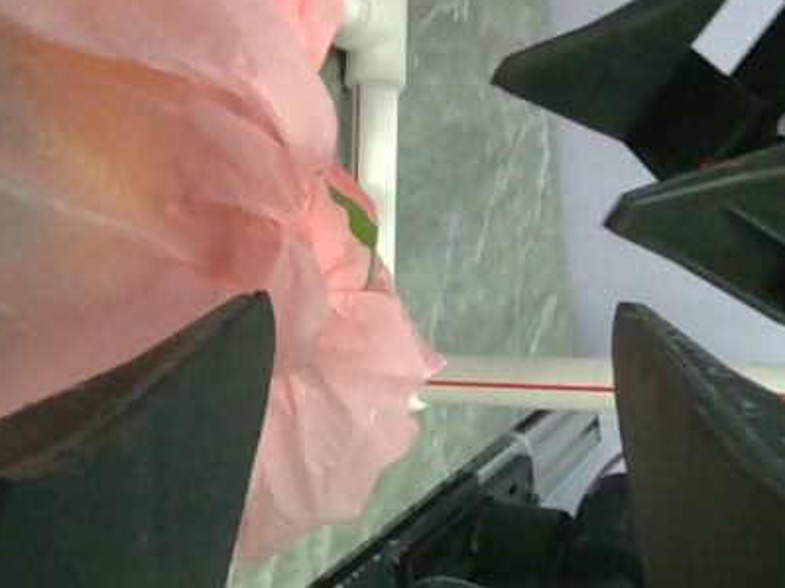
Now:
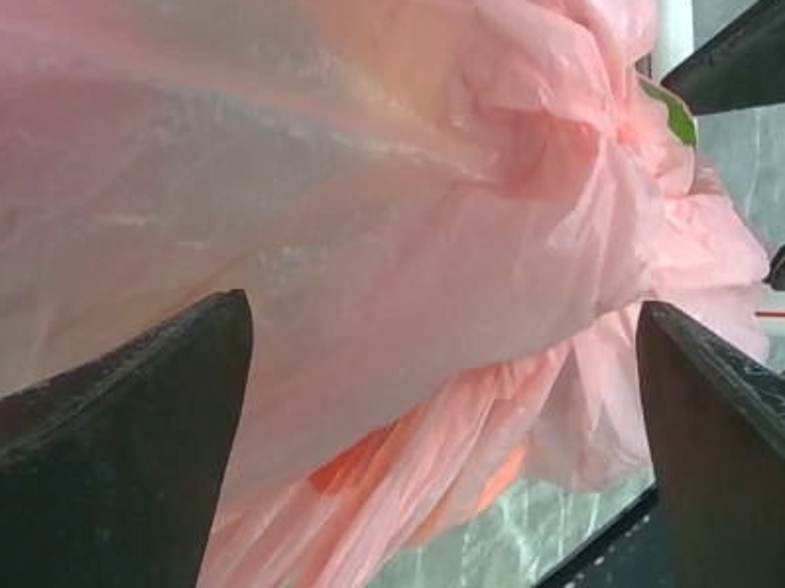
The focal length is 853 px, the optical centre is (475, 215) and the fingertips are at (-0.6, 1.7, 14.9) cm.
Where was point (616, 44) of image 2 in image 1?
[302, 158]
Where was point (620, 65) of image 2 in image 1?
[305, 176]
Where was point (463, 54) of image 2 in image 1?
[178, 152]
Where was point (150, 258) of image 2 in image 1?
out of view
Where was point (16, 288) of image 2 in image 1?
out of view
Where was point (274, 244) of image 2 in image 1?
out of view
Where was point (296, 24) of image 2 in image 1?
[28, 105]
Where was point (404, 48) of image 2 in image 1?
[127, 139]
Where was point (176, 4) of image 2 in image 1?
out of view
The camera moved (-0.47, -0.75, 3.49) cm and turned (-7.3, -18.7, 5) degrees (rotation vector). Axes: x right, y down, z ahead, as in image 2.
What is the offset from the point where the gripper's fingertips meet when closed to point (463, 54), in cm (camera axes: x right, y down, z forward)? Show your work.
Match in image 1: (178, 152)
Lens distortion: too large to triangulate
Estimated depth: about 14.1 cm
Right of the camera = (x - centre x) * depth / focal length = (463 - 475) * 14.1 / 853 = -0.2 cm
Down from the camera = (y - centre y) * depth / focal length = (54 - 215) * 14.1 / 853 = -2.7 cm
From the fingertips = (right, down, depth) - fingertips = (-0.2, -2.7, 14.1) - (-0.6, 1.7, 14.9) = (0.4, -4.4, -0.8) cm
Between the fingers? no
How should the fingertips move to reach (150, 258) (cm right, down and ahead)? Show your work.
Match in image 1: out of view, so can't triangulate
Estimated depth: about 15.5 cm
Right of the camera = (x - centre x) * depth / focal length = (150 - 475) * 15.5 / 853 = -5.9 cm
Down from the camera = (y - centre y) * depth / focal length = (258 - 215) * 15.5 / 853 = 0.8 cm
From the fingertips = (right, down, depth) - fingertips = (-5.9, 0.8, 15.5) - (-0.6, 1.7, 14.9) = (-5.3, -0.9, 0.6) cm
Between the fingers? no
